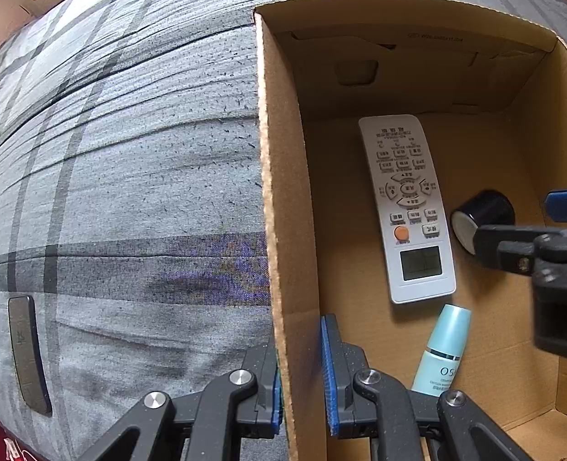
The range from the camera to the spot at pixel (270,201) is 3.5 in.
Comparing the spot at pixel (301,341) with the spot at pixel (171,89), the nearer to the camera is the spot at pixel (301,341).
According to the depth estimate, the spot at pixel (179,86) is 10.0 in from the camera.
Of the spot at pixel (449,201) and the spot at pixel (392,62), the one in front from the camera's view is the spot at pixel (392,62).
